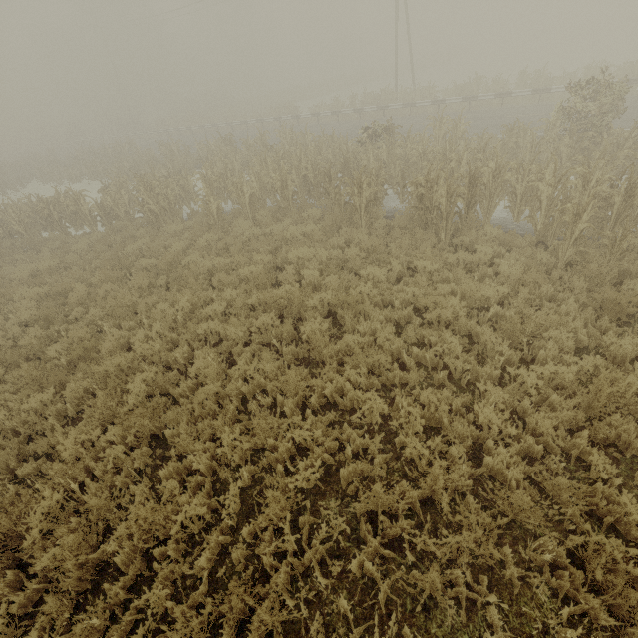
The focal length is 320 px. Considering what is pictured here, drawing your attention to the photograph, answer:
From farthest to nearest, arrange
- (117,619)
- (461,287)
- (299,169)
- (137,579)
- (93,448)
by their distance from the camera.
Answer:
(299,169)
(461,287)
(93,448)
(137,579)
(117,619)

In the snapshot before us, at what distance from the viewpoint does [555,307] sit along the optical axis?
20.2ft

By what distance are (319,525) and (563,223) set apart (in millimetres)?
8483

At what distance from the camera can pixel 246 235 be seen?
34.9 ft

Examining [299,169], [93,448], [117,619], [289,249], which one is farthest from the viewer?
[299,169]

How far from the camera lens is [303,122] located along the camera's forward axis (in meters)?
29.5

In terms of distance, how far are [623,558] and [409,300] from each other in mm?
4900

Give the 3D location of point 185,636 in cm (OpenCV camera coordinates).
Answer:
(-145, 347, 348)

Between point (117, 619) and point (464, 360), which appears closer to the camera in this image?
point (117, 619)

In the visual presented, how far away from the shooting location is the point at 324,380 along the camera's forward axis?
537 cm

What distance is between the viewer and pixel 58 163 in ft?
96.4

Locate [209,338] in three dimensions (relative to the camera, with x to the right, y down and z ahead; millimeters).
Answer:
(-2461, 438, 7191)

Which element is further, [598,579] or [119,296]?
[119,296]

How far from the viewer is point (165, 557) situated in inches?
161

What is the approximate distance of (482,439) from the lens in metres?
4.49

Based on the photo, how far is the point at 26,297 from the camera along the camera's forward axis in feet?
30.9

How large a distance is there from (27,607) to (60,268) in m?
11.1

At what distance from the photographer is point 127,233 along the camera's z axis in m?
12.5

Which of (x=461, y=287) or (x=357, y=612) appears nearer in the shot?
(x=357, y=612)

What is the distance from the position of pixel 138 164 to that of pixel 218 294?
70.7 ft
